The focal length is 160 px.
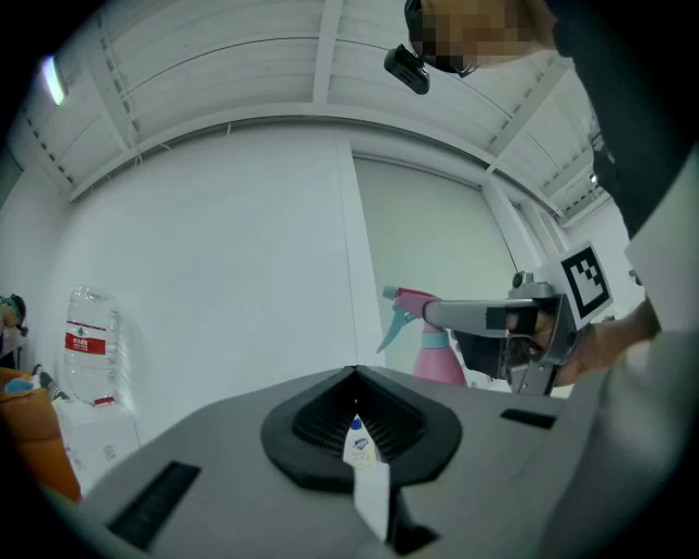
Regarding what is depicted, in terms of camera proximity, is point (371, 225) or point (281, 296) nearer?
point (281, 296)

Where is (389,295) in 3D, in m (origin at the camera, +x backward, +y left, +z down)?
(-0.176, -0.042, 0.016)

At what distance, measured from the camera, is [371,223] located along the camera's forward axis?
0.91m

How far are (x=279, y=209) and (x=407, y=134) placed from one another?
1.36 meters

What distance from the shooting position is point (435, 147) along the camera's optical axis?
1.16 meters

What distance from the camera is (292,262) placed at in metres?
0.58

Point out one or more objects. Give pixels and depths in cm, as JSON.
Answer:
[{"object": "bottle", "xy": [436, 351], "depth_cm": 15.5}]

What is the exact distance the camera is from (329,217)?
68.2 cm

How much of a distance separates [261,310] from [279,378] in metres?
0.22

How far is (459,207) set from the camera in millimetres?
1167

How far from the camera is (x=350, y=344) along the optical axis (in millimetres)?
509

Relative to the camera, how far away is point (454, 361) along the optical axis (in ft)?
0.49

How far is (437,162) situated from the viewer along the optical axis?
1.17m

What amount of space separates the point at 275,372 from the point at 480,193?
87.77 inches

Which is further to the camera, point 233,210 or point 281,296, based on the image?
point 233,210

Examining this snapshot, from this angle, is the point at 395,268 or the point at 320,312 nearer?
the point at 320,312

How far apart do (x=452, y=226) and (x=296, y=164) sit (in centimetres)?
111.3

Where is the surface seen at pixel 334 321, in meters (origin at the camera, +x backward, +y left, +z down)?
(-0.528, 0.052, 0.135)
